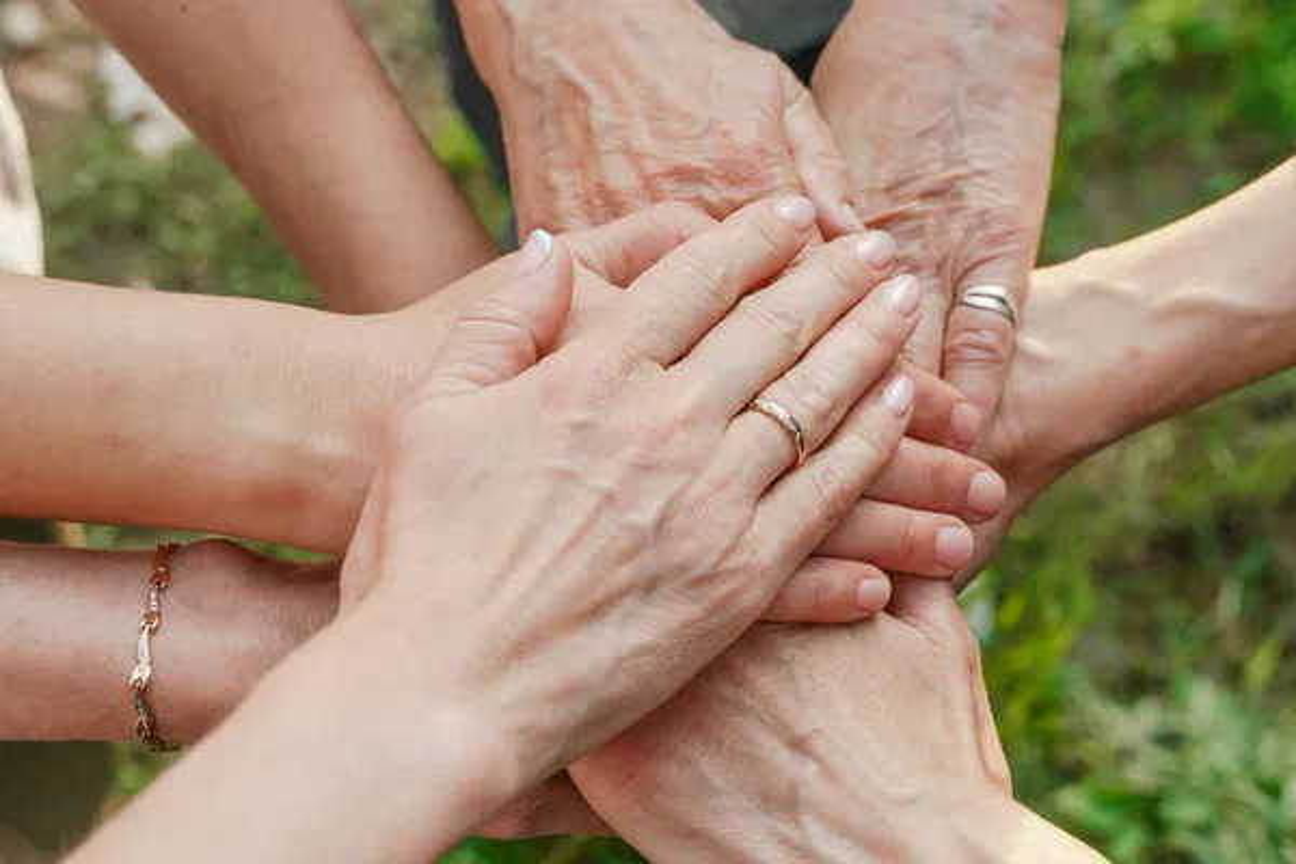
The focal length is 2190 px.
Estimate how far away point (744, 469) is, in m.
0.570
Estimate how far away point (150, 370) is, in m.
0.595
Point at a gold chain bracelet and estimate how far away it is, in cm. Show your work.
Location: (145, 651)
Opposite edges: (143, 741), (160, 543)
Apparent size = √((160 - 143)² + (741 - 543)²) = 199 px
True size ≈ 5.6 cm
Depth = focal length × true size / apparent size = 2190 × 5.6 / 199 = 61.6 cm
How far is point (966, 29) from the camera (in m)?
0.676
